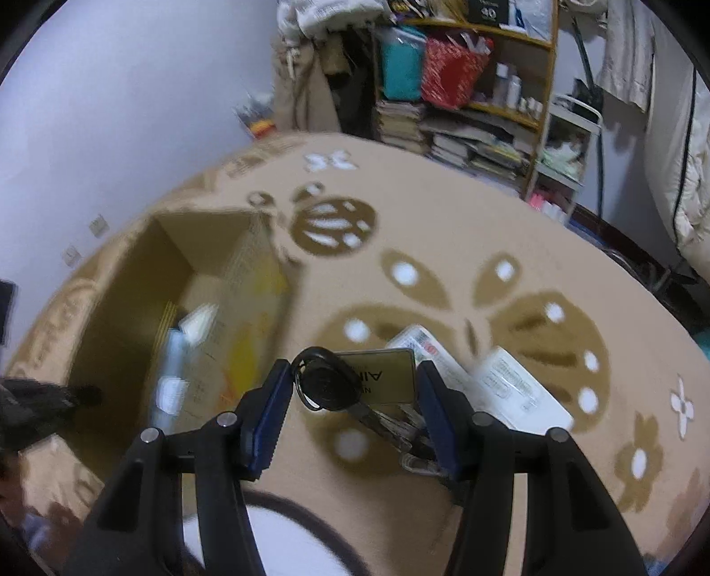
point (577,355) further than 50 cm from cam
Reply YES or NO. NO
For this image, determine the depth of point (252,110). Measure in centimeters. 102.8 cm
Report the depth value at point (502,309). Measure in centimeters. 25.9 cm
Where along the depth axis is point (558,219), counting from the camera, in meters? 0.834 m
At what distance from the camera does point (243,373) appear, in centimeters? 20.5 cm
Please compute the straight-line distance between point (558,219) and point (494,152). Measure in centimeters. 36.0 cm
